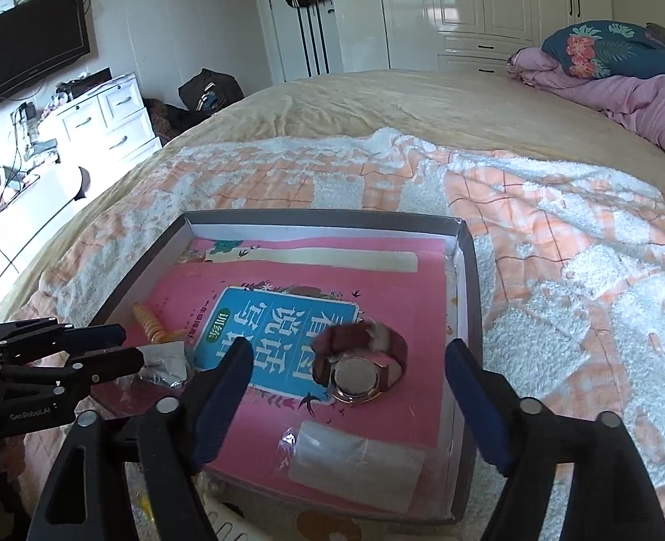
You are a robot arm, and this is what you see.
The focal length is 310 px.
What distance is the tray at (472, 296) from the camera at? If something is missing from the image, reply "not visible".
about 19.2 cm
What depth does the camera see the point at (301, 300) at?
about 24.7 cm
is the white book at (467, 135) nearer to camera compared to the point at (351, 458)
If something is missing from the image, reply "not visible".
not visible
